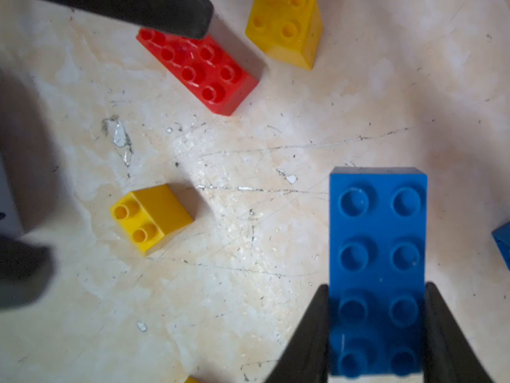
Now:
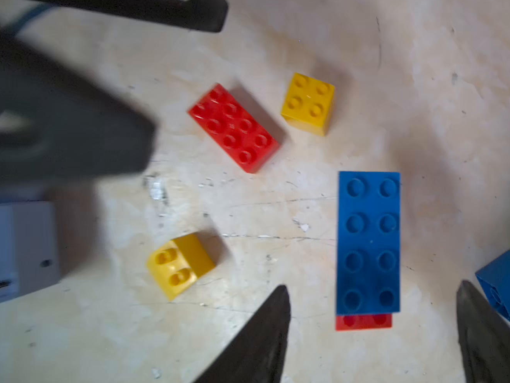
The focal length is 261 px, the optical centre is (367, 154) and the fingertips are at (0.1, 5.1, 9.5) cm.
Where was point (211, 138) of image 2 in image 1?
[169, 71]
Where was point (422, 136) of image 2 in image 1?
[434, 69]
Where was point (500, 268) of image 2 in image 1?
out of view
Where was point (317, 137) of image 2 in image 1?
[302, 71]
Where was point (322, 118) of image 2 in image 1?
[299, 40]
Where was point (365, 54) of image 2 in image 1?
out of view
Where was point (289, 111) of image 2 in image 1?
[256, 31]
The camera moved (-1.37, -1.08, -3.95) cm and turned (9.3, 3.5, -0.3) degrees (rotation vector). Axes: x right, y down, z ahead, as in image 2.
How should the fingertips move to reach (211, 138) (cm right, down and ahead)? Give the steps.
Match in image 1: (169, 71)
Lens distortion: small
Corrected for the turn = (169, 71) rotated by (-9.3, -3.5, 0.3) degrees = (151, 112)
Shift in x = 151 − 211 = -60 px
Pixels from centre = 151 − 367 = -216 px
Depth = (focal length × move right − pixels from centre × move ahead) / shift = (261 × (-1.37) − (-216) × (-3.95)) / (-60) = (-357.57 − 853.2) / (-60) = -1210.77 / (-60) = 20.2 cm
Right of the camera = (x − centre x) × depth / focal length = (211 − 367) × 20.2 / 261 = -12.1 cm
Down from the camera = (y − centre y) × depth / focal length = (138 − 154) × 20.2 / 261 = -1.2 cm
From the fingertips = (right, down, depth) − fingertips = (-12.1, -1.2, 20.2) − (0.1, 5.1, 9.5) = (-12.2, -6.3, 10.7) cm
Would the fingertips close on that exact spot? no
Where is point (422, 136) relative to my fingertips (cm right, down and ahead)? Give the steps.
Match in image 1: (434, 69)
Lens distortion: small, but non-square pixels can throw off triangulation
Depth by eye ≈ 23.9 cm
Right of the camera = (x − centre x) × depth / focal length = (422 − 367) × 23.9 / 261 = 5.0 cm
Down from the camera = (y − centre y) × depth / focal length = (136 − 154) × 23.9 / 261 = -1.6 cm
From the fingertips = (right, down, depth) − fingertips = (5.0, -1.6, 23.9) − (0.1, 5.1, 9.5) = (4.9, -6.7, 14.4) cm
Would the fingertips close on that exact spot? no
